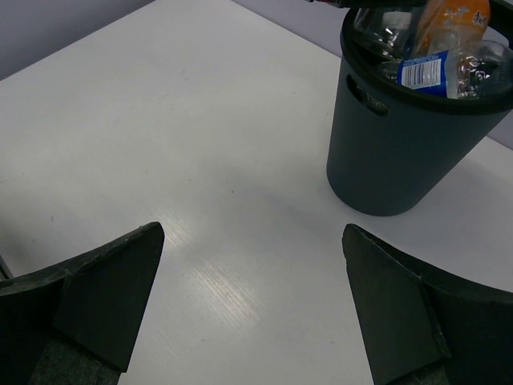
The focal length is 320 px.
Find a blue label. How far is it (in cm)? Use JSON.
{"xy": [422, 74], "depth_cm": 28.4}
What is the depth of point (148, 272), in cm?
13.4
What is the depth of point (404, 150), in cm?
32.6
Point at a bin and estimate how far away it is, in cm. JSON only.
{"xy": [399, 136], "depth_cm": 31.2}
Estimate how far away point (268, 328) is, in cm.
40.1
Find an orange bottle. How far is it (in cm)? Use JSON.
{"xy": [451, 23], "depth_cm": 30.9}
